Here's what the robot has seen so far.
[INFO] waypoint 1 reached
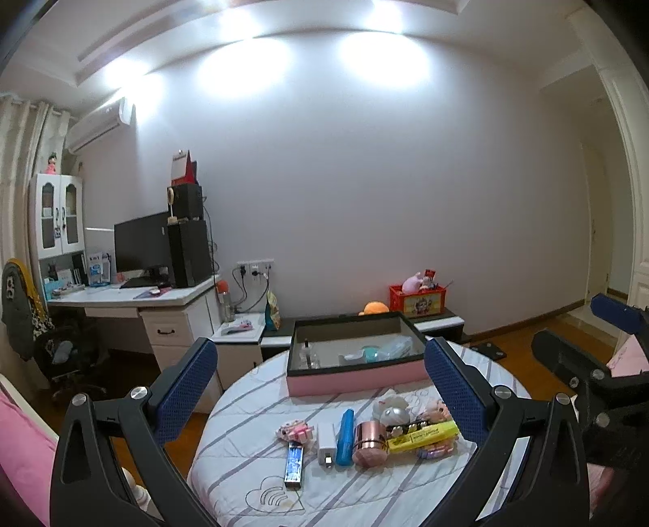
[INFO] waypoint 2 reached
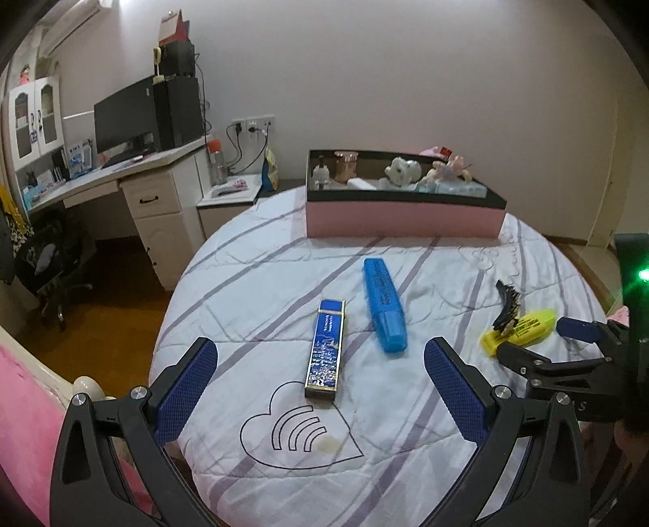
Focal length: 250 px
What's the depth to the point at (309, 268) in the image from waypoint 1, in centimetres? It's roughly 155.6 cm from the lens.
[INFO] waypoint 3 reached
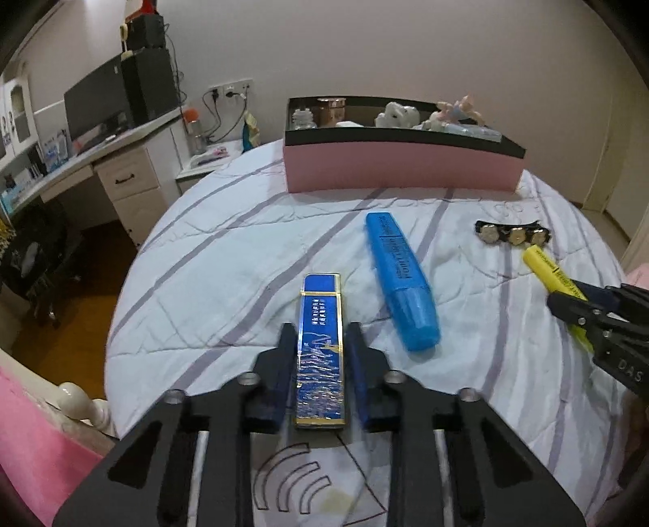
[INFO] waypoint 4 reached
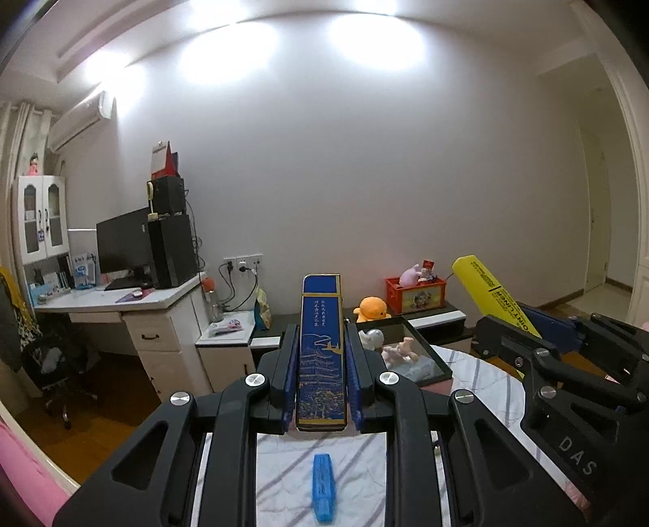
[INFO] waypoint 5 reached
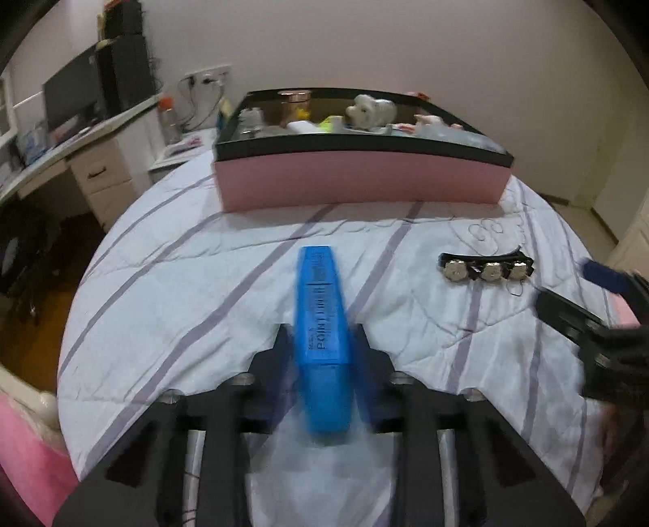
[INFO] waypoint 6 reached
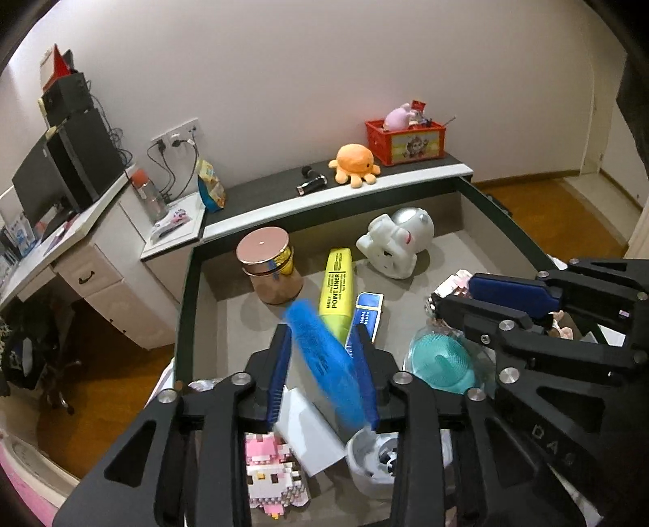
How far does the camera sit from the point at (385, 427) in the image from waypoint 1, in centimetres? 27.2 cm or so.
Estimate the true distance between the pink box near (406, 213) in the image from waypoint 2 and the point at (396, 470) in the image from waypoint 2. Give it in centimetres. It comes to 25.5 cm.
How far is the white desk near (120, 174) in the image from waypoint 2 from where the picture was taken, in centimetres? Roughly 77.8 cm.
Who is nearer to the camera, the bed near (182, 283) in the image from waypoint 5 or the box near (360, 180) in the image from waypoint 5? The bed is nearer the lens.
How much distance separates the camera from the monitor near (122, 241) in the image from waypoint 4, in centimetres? 120.5 cm, roughly.
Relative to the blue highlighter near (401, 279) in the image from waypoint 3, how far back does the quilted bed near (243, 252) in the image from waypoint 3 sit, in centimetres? Just about 3.6 cm.
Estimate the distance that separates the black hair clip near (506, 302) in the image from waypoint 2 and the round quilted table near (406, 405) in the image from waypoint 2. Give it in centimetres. About 13.7 cm.
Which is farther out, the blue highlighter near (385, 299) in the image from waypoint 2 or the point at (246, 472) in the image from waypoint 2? The blue highlighter near (385, 299) in the image from waypoint 2, it's more distant.
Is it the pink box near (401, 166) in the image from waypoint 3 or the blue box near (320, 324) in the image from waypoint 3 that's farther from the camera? Farther: the pink box
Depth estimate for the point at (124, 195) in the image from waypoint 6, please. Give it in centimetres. 76.2 cm from the camera.
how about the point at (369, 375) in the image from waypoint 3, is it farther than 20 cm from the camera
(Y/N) N
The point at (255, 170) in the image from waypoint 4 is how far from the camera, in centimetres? Depth: 132.9 cm.
